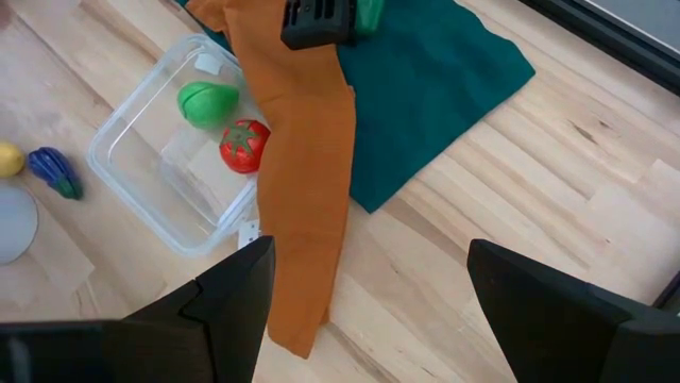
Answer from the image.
If you measured from the camera, would the point at (565,61) or the point at (545,302) be closer?

The point at (545,302)

I want to know how far the point at (499,49) is from the camera. Report lengths in inches.

Approx. 14.0 inches

What's the camera's distance to the point at (313,344), in inches?

Approx. 13.3 inches

Is the point at (537,148) out past 18 inches from the camera?

No

What's the z-distance of the point at (186,252) from the camera, in inches?

Approx. 11.8 inches

What's the camera's distance to the point at (555,26), in inches?

Approx. 14.2 inches

